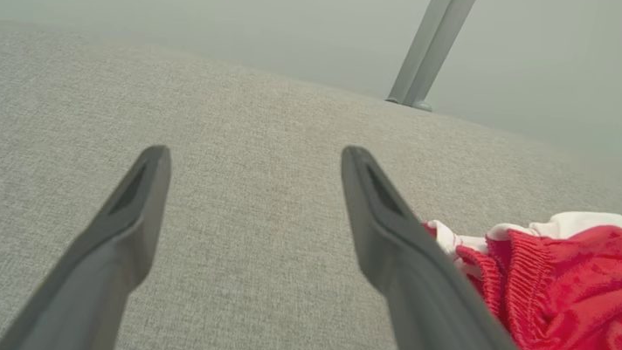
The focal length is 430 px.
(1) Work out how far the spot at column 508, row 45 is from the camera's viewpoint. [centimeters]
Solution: 66 cm
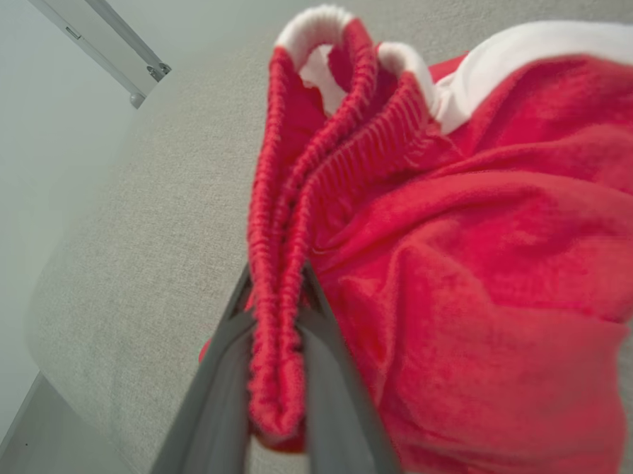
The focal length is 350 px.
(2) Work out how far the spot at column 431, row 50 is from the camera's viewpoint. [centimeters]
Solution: 24 cm
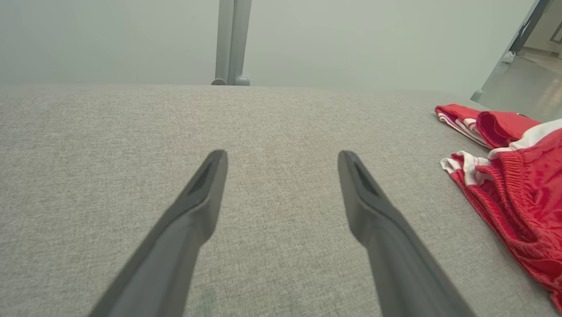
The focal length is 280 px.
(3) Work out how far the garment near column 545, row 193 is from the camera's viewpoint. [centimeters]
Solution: 22 cm
